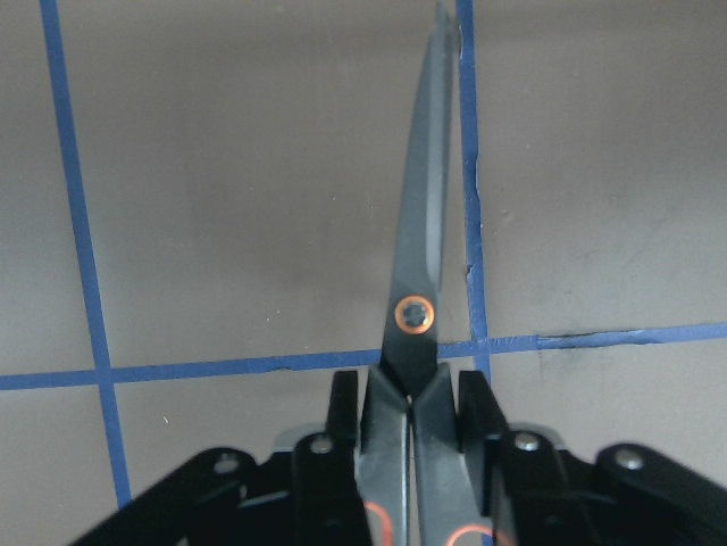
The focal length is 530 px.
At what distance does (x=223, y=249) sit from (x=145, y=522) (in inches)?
10.20

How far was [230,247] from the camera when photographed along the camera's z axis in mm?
333

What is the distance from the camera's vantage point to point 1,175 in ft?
1.082

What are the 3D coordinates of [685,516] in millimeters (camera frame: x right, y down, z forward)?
(55, 42, 90)

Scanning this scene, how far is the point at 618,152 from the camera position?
32.7cm

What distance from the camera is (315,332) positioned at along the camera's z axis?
1.109ft

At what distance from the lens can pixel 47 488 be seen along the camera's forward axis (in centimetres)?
35.1

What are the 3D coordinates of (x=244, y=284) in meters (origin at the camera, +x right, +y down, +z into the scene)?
(-0.079, 0.008, 0.335)

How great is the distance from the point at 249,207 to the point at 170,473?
24.8 centimetres

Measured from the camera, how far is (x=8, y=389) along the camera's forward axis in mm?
343

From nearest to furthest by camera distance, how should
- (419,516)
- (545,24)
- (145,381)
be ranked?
(419,516) → (545,24) → (145,381)

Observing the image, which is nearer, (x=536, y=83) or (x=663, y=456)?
(x=663, y=456)

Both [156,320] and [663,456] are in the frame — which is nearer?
[663,456]

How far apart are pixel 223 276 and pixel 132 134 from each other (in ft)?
0.342

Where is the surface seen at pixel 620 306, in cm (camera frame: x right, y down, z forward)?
(16.1, 2.2, 33.6)

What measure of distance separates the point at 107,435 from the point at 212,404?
74 mm

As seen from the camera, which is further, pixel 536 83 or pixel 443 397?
pixel 536 83

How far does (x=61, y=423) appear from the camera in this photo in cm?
34.6

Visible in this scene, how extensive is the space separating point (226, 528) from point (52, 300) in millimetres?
299

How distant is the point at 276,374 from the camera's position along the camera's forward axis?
34.1cm

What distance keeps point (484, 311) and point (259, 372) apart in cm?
15.1

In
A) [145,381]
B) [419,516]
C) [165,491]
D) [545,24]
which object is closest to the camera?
[165,491]

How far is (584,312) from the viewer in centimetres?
33.7
